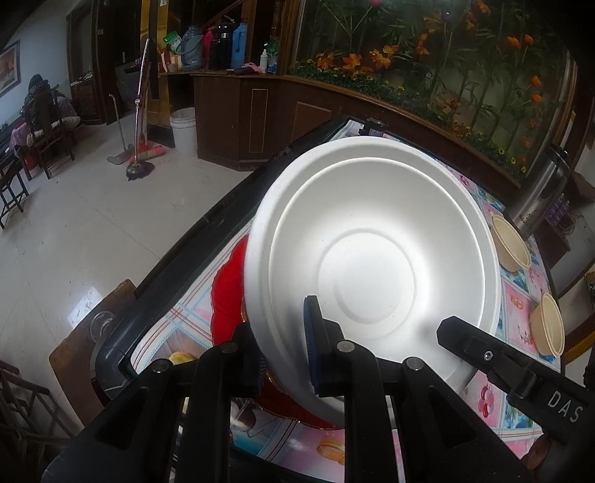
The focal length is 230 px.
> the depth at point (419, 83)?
Point (419, 83) sits about 88.7 centimeters away.
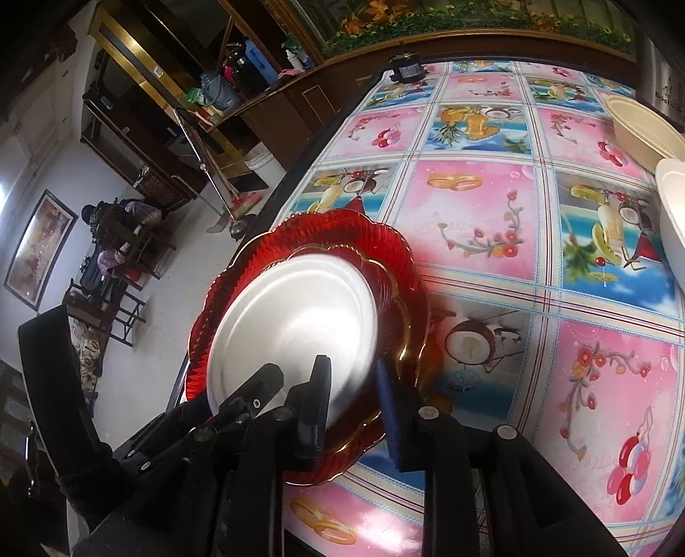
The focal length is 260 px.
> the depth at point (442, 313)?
Point (442, 313) sits about 17.0 centimeters away.
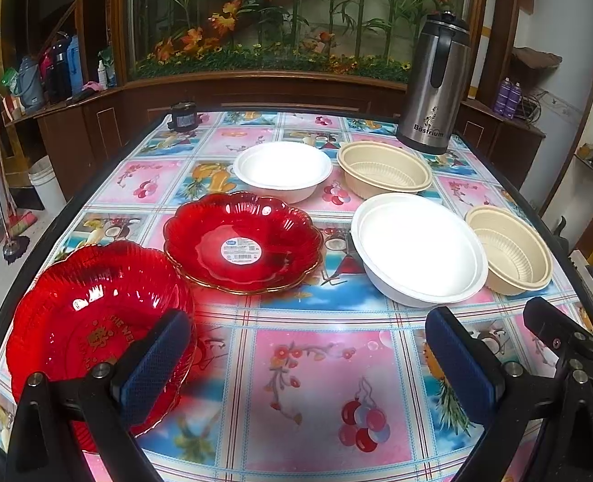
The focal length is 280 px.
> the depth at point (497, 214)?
Point (497, 214) sits about 31.6 centimeters away.
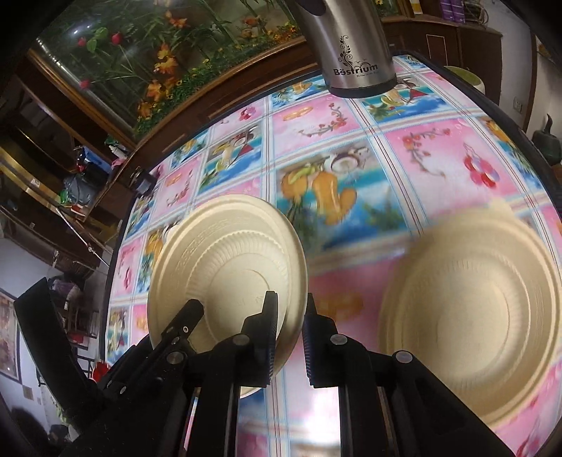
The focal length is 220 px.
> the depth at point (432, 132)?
Point (432, 132) sits about 18.7 centimeters away.
